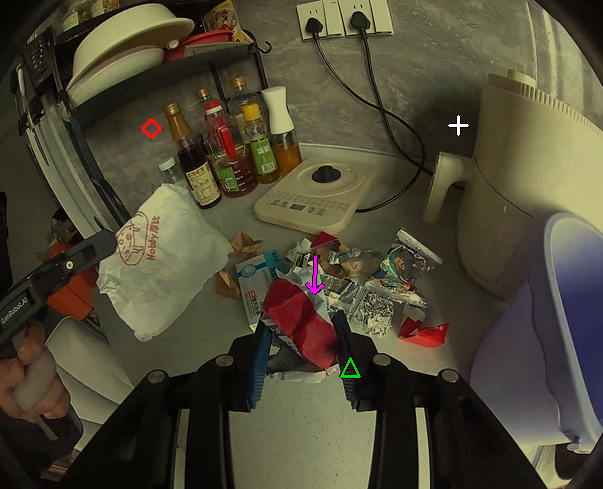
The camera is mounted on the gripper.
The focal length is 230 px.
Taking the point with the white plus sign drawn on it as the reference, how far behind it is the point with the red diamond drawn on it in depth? Approx. 96 mm.
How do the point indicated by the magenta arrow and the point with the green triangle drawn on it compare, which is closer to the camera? The point with the green triangle drawn on it.
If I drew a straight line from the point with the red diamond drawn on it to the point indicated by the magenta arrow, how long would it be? Approx. 538 mm.
